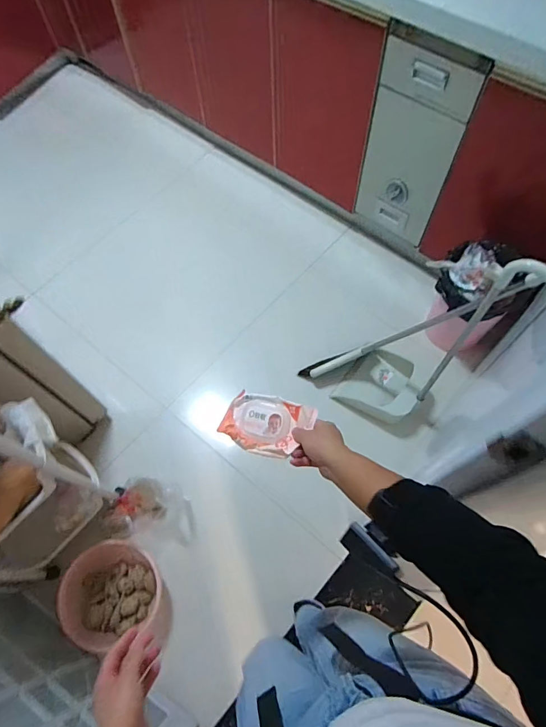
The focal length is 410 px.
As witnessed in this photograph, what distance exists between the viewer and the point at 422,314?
154.0 centimetres

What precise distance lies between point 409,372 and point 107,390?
1044mm

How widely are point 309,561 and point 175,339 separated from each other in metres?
0.98

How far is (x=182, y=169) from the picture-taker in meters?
2.02

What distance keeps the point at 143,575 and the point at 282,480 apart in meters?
0.51

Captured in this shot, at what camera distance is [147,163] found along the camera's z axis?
2068mm

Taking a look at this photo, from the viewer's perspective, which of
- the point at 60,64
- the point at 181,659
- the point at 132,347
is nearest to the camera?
the point at 181,659

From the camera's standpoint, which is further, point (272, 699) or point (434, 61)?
point (434, 61)

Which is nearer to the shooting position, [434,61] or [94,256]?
[434,61]

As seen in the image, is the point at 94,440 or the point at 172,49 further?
the point at 172,49

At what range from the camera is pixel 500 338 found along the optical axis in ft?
4.17

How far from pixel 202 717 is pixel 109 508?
0.65 m

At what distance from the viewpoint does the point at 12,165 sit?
6.822 feet

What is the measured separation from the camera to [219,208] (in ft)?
6.42

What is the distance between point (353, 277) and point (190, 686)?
1449mm

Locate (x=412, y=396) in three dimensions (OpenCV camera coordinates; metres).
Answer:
(0.432, 0.116, 1.295)

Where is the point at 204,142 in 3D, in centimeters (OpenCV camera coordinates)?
(-29.3, -90.9, 191.9)

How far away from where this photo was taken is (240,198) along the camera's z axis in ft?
6.12

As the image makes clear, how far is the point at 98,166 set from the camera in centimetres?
212.2

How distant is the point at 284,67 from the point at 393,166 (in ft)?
1.55

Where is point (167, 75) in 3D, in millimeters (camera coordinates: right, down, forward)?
(-459, -1208, 1993)

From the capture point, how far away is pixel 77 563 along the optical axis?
3.635ft

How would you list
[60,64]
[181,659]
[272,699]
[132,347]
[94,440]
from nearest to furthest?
[272,699], [181,659], [94,440], [132,347], [60,64]
